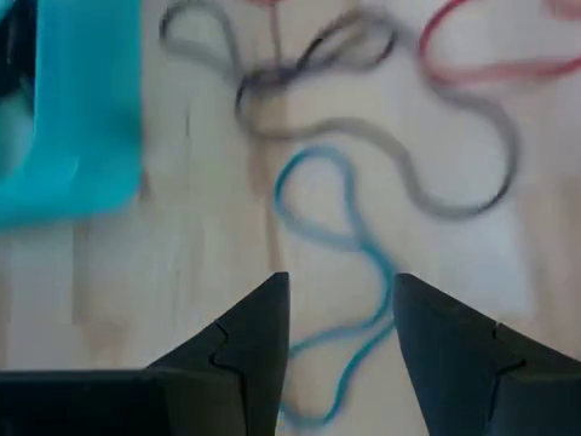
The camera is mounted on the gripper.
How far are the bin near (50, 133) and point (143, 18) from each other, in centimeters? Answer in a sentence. The bin near (50, 133) and point (143, 18) are 11.6 cm apart.
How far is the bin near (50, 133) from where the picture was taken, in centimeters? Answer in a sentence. In this image, the depth of the bin near (50, 133) is roughly 15.5 cm.
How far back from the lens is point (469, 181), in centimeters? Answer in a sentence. The scene depth at point (469, 181) is 15.8 cm.
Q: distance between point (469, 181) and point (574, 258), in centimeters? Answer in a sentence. Taking depth into account, point (469, 181) and point (574, 258) are 4.8 cm apart.
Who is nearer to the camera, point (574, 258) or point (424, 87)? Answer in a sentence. The nearer to the camera, of point (574, 258) and point (424, 87), is point (574, 258).
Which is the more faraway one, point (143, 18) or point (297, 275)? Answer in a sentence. Of point (143, 18) and point (297, 275), the more distant from the viewpoint is point (143, 18).
